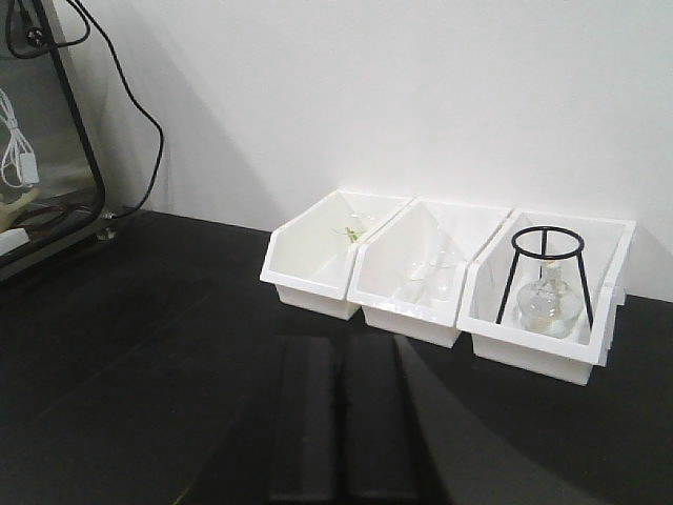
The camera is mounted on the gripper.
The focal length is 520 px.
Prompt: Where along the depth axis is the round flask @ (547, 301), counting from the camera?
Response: About 652mm from the camera.

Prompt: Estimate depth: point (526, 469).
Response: It's roughly 72mm from the lens.

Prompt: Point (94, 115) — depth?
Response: The depth is 1256mm.

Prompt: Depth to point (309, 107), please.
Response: Roughly 898mm from the viewpoint.

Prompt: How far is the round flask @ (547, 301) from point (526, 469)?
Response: 630mm

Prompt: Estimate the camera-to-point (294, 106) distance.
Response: I'd estimate 915mm.

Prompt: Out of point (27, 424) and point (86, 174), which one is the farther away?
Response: That would be point (86, 174).

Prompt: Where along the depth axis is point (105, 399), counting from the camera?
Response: Somewhere near 686mm.

